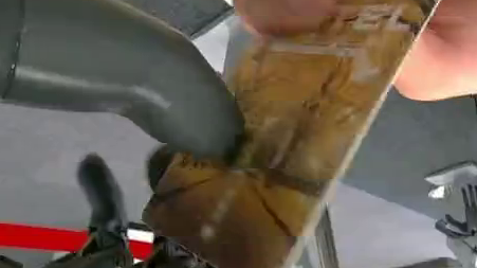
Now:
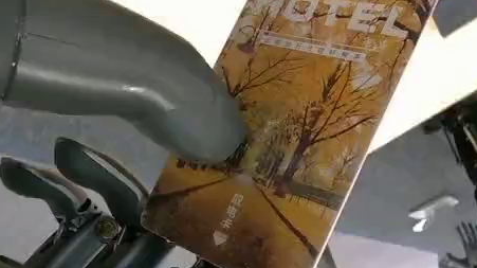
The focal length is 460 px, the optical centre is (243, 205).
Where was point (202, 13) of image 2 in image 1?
out of view
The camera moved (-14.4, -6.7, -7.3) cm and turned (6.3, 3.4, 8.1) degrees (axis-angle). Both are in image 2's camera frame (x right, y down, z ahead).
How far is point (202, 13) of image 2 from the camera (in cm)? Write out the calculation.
Same point in image 1: out of view, so can't triangulate
Depth by eye ~ 32.8 cm
